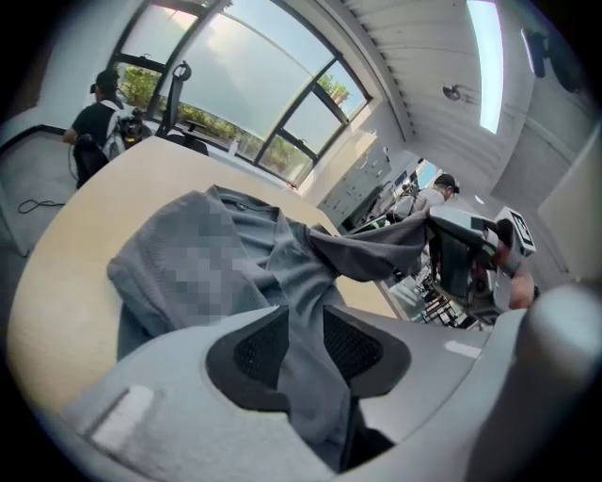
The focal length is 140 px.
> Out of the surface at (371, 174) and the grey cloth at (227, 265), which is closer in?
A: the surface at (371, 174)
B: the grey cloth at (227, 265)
B
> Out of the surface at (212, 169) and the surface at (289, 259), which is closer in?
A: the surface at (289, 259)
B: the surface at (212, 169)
A
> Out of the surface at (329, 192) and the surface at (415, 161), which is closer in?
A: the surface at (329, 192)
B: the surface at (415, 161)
A
